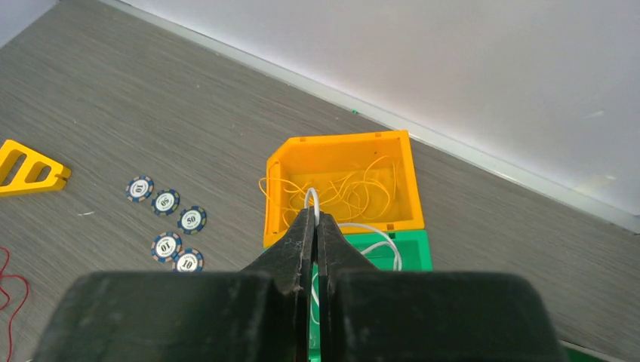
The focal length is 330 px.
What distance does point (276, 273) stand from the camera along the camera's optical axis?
80 millimetres

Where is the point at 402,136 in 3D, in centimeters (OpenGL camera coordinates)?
(9.3, 5.3, -37.7)

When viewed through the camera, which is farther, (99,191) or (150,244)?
(99,191)

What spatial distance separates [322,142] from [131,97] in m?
0.370

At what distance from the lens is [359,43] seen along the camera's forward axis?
41.8 cm

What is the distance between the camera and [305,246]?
0.328 feet

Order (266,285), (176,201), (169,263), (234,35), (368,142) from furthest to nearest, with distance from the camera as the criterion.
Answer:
1. (234,35)
2. (176,201)
3. (169,263)
4. (368,142)
5. (266,285)

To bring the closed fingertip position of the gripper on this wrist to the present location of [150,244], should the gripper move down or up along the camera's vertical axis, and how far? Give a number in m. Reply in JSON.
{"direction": "down", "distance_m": 0.067}

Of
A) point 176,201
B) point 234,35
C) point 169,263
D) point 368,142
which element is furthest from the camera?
point 234,35

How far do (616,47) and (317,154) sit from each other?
0.973 feet

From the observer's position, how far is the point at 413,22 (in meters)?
0.351

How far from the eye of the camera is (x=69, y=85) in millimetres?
569

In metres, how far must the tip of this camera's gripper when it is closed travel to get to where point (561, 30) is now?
0.288

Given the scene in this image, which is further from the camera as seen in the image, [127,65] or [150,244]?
[127,65]

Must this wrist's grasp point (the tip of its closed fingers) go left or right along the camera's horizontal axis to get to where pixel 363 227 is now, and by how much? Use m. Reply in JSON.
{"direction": "right", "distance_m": 0.046}

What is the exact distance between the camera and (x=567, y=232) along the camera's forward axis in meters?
0.396

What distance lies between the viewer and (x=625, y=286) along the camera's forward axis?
36.7cm

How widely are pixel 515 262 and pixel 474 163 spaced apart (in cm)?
13.8

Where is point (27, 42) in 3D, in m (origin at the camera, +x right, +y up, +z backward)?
(-0.569, 0.270, -0.626)

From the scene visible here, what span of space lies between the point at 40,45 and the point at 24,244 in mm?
408

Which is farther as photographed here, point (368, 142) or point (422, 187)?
point (422, 187)

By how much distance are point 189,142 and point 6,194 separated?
0.901 ft

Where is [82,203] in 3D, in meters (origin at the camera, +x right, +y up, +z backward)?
(-0.346, -0.031, -0.467)

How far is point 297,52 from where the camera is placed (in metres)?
0.500

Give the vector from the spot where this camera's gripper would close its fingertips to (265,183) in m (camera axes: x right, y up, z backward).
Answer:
(-0.076, 0.015, -0.306)

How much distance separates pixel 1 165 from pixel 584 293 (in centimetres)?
80.7

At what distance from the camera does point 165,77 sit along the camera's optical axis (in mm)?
558
